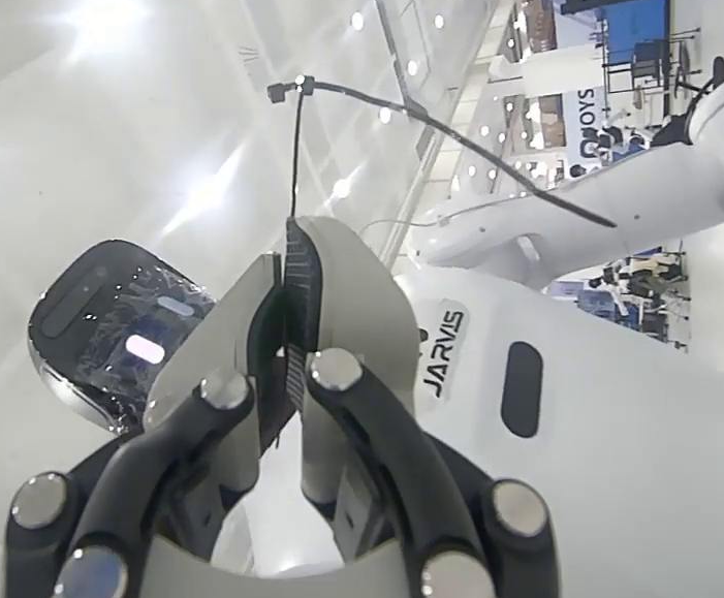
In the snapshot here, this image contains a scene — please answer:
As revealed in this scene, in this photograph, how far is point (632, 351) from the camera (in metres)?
0.392

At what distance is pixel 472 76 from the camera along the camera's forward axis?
7.502 m

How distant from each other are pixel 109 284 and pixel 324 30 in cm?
604.4

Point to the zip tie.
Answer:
(472, 143)

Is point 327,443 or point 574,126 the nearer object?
point 327,443

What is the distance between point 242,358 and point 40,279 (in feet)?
15.524

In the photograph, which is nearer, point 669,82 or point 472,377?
point 472,377

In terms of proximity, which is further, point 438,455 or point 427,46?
point 427,46

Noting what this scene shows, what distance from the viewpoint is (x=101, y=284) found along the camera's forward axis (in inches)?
16.84

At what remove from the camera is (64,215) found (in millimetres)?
3943

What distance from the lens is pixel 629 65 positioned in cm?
571.8

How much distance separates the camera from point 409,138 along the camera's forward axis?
648.4cm

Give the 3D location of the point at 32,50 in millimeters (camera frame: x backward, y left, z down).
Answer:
(-3511, 2682, -2083)

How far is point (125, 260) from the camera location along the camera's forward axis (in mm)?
454

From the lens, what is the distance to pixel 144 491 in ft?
0.224

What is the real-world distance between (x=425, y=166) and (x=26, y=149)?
476.0 cm

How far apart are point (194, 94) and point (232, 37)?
2.454ft

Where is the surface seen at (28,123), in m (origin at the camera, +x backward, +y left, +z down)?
(-3.575, 2.713, -1.459)
